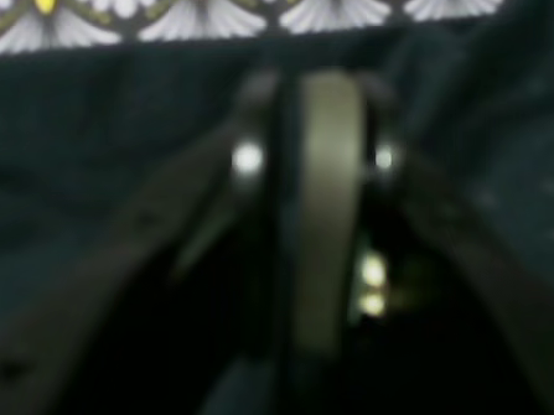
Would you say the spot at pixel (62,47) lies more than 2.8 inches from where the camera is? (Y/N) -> Y
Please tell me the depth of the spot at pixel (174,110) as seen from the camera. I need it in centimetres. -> 16 centimetres
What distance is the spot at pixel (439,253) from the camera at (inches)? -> 3 inches
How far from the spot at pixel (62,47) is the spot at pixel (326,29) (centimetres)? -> 7 centimetres
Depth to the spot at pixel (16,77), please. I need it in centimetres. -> 15 centimetres
